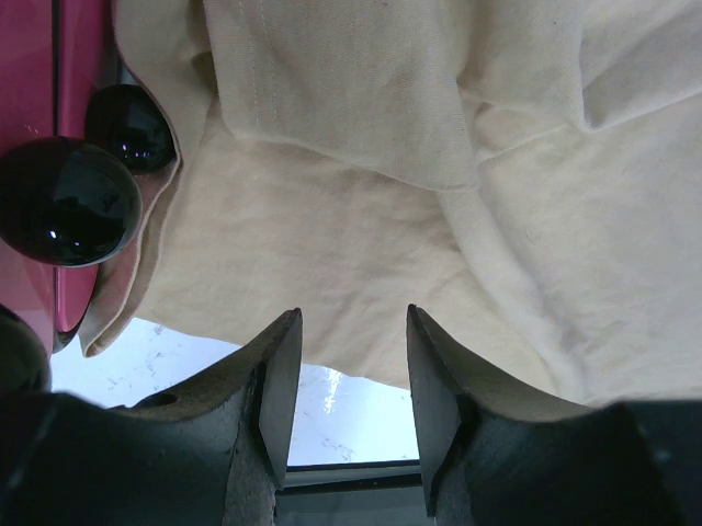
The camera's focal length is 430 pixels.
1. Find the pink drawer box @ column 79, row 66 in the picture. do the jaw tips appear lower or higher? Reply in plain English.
The jaw tips are lower in the picture.
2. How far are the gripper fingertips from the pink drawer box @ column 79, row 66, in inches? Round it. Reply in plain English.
The fingertips are 5 inches from the pink drawer box @ column 79, row 66.
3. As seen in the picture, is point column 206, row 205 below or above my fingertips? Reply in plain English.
In the picture, point column 206, row 205 is above the fingertips.
